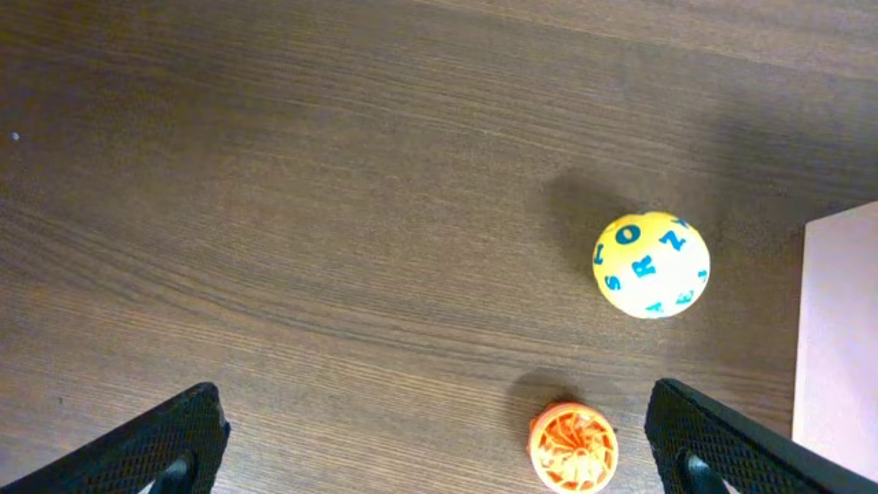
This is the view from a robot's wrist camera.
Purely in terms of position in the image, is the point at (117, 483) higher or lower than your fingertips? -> The point at (117, 483) is lower in the image.
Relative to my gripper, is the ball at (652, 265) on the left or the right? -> For the ball at (652, 265), it's right.
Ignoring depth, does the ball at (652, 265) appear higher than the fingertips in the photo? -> Yes.
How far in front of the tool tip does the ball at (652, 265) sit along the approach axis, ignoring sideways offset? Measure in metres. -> 0.148m from the fingertips.
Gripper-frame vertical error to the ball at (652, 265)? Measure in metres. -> It's 0.046m down in the gripper's frame.
